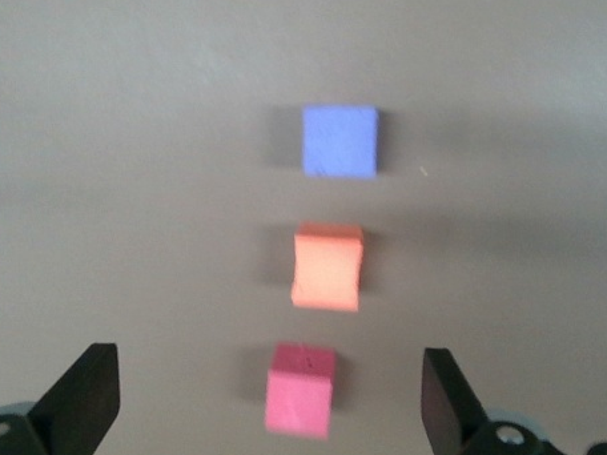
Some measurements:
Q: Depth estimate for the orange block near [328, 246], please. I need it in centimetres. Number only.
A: 45.2
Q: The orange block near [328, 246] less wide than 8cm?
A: yep
